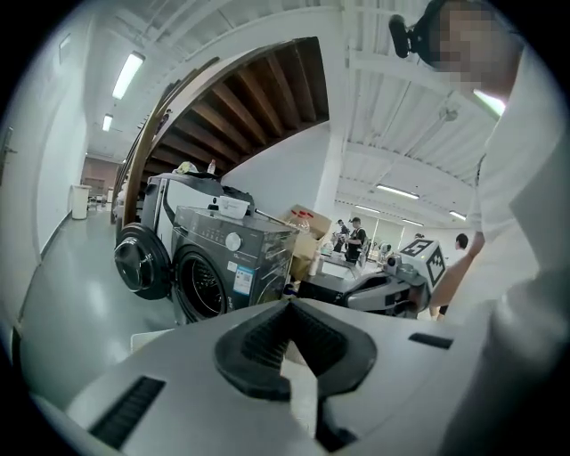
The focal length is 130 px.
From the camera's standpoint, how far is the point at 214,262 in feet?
1.66

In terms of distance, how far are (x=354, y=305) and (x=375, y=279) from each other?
0.08 m

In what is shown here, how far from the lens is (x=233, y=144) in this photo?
5.554 ft

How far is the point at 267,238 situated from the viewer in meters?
0.48

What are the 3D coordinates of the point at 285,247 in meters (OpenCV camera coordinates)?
(-0.009, 0.093, 0.715)

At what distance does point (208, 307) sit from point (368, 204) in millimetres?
6005

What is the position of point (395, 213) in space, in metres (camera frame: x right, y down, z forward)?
(4.540, -0.696, 4.703)

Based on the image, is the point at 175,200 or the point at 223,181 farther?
the point at 223,181

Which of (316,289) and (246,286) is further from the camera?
(316,289)

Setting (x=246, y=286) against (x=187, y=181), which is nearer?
(x=246, y=286)

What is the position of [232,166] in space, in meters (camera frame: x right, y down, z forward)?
(-0.952, -1.104, 2.097)

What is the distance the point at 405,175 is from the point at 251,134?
3.33 meters

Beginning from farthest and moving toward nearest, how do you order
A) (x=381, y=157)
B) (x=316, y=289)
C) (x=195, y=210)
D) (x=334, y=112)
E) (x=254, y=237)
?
(x=381, y=157) > (x=334, y=112) > (x=316, y=289) > (x=195, y=210) > (x=254, y=237)

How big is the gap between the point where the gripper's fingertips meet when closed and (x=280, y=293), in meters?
0.88

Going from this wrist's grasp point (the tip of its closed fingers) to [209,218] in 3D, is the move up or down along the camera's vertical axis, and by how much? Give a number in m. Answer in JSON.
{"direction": "up", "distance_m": 0.100}

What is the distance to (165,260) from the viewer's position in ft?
1.90

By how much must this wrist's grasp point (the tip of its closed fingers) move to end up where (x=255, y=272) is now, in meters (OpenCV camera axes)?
(-0.123, 0.101, 0.352)

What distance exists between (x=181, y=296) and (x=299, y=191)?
1.78 metres

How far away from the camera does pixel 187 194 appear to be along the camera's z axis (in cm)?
83.0

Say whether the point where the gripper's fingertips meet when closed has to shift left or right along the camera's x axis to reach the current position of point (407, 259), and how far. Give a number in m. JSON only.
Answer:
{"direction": "right", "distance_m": 0.220}

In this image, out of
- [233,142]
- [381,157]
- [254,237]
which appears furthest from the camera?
[381,157]

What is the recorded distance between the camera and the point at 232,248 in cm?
45.8

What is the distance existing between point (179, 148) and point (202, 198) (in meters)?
1.11

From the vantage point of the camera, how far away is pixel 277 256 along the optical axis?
63.0 cm

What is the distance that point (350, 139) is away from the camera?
2076 millimetres

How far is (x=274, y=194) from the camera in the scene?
197.8 cm

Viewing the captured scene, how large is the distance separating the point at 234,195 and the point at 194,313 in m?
1.31
